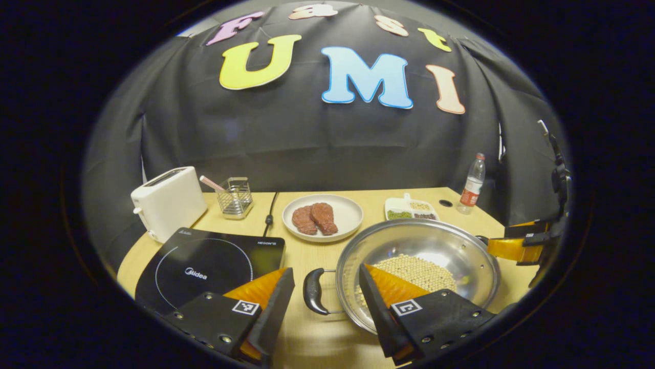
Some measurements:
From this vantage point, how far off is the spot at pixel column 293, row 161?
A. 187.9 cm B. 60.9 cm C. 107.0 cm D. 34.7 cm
B.
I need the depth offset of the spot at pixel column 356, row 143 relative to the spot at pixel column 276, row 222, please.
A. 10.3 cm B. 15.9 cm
B.
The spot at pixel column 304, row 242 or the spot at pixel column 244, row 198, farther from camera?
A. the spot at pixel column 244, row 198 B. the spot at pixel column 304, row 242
A.
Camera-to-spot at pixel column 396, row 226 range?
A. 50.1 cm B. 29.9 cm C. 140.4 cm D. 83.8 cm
B.
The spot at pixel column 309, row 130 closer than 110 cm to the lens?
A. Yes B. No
A.
